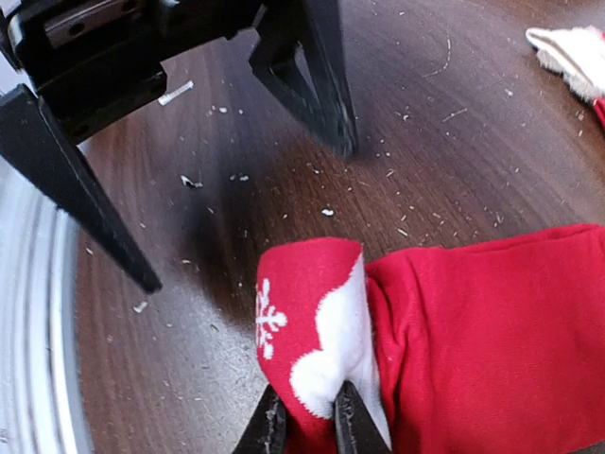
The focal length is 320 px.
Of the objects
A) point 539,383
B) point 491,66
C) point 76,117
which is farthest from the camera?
point 491,66

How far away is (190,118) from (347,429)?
0.666ft

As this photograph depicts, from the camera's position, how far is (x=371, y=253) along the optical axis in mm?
128

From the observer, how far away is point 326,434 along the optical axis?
71 mm

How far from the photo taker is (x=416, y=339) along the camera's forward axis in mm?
95

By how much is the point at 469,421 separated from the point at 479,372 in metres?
0.017

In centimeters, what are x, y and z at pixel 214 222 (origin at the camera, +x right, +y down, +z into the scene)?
(-4.6, -0.1, 15.4)

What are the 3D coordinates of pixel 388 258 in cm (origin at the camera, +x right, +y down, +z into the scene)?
(3.0, 1.2, 11.3)

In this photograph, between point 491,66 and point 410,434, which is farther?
point 491,66

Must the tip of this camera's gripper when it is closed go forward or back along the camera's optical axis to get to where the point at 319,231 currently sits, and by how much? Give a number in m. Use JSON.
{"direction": "forward", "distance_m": 0.047}

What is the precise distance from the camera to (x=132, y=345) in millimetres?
131

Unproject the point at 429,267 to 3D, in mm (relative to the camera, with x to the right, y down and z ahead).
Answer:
(43, 15, 108)

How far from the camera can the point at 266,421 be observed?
69mm

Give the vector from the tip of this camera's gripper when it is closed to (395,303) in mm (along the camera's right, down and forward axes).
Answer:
(28, -28, 11)

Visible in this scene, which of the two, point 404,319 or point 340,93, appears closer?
point 404,319

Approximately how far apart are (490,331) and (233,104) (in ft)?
0.623

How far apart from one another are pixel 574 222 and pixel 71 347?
10.42 inches

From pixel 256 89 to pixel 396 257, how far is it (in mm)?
148

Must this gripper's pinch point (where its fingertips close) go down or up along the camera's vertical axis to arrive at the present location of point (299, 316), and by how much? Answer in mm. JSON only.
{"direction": "up", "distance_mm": 31}

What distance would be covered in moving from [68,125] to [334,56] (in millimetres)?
110

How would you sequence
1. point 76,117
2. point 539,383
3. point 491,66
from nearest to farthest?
point 539,383, point 76,117, point 491,66

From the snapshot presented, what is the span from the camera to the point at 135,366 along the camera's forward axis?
0.412 feet

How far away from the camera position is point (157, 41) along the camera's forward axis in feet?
0.333

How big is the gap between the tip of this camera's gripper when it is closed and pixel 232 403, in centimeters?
3.9

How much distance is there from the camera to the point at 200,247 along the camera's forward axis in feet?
0.488

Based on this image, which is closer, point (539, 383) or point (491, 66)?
point (539, 383)

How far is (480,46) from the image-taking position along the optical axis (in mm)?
176
